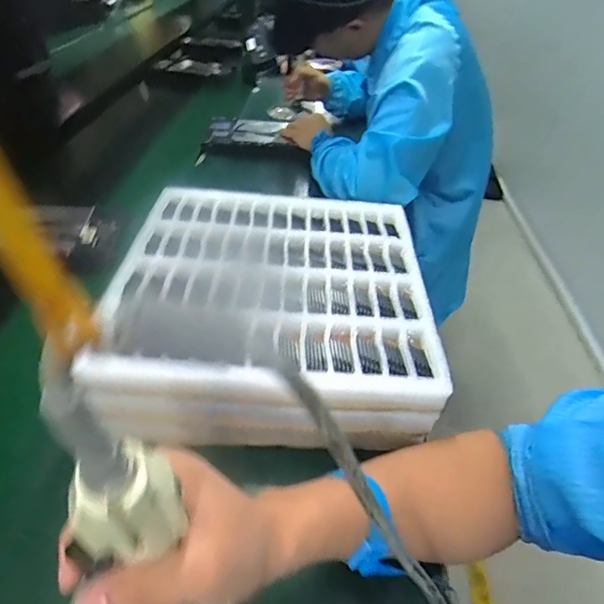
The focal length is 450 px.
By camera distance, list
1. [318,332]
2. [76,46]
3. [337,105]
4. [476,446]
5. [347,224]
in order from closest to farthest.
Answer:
[476,446]
[318,332]
[347,224]
[337,105]
[76,46]

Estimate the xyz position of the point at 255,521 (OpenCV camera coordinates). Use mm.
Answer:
(-28, 130, 267)

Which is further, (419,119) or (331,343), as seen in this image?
(419,119)

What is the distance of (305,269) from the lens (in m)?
0.52

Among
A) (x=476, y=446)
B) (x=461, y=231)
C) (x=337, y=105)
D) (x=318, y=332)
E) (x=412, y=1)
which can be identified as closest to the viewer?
(x=476, y=446)

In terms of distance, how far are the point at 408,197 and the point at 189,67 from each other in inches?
33.07

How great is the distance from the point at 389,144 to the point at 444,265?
37.1 cm

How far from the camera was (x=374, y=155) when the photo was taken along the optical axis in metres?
0.73

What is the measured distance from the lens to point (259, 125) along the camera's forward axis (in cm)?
94.4

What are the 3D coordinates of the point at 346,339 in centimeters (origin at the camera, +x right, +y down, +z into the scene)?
(4.5, 3.8, 45.8)

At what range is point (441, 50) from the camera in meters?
0.69

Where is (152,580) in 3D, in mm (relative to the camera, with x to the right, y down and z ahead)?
(-71, 132, 214)

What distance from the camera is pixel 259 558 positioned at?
0.25 metres

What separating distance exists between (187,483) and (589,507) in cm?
26.6

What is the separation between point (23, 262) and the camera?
0.11 meters

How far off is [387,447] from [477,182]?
1.875 feet

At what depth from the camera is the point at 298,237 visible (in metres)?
0.56

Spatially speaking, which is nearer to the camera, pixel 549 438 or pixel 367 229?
pixel 549 438

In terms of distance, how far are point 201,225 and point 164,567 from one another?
1.399ft

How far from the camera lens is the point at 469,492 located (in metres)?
0.36

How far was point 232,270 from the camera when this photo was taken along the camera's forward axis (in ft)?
1.67

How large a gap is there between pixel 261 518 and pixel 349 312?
0.24 metres
